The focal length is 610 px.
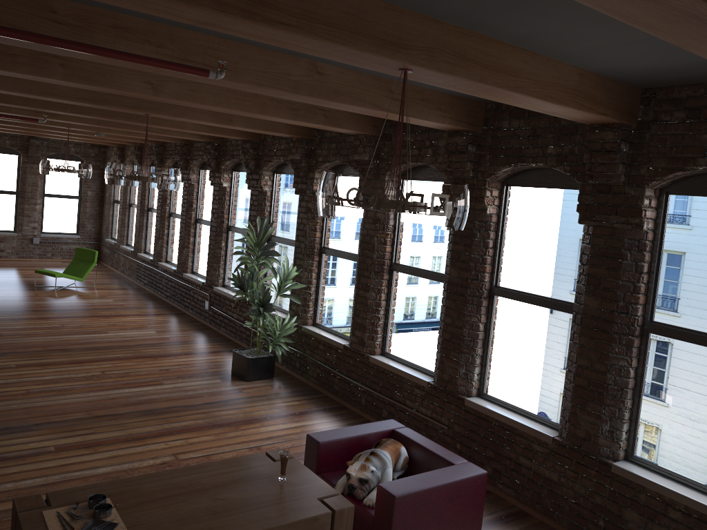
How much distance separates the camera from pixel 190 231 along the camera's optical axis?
11.5 m

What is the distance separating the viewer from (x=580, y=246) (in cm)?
495

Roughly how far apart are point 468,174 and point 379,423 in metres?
2.31

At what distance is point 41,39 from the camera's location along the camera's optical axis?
2894mm

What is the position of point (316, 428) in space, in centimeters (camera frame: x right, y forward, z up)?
(-38, 637, -200)

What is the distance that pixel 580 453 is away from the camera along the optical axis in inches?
184

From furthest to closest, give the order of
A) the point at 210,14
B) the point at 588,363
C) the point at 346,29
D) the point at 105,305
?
the point at 105,305, the point at 588,363, the point at 346,29, the point at 210,14

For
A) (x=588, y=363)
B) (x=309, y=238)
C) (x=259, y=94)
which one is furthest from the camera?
(x=309, y=238)

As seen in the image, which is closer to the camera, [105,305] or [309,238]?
[309,238]

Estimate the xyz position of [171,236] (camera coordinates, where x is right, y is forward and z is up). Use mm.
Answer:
(-3764, 12655, 8)

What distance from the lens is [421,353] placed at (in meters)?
6.39

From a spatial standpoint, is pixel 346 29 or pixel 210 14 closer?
pixel 210 14

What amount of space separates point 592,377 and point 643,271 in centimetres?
88

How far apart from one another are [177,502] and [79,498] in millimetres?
552

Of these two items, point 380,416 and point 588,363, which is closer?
point 588,363

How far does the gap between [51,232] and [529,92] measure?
15.5 metres

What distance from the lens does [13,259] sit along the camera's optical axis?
15.6m

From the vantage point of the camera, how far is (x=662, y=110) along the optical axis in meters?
4.21

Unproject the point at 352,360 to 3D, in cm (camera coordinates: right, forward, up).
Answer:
(-1, 708, -143)

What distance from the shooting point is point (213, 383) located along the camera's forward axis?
7.48 meters

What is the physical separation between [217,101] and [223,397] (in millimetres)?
3401

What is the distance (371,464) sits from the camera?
4276 millimetres

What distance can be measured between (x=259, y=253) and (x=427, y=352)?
2.53 m
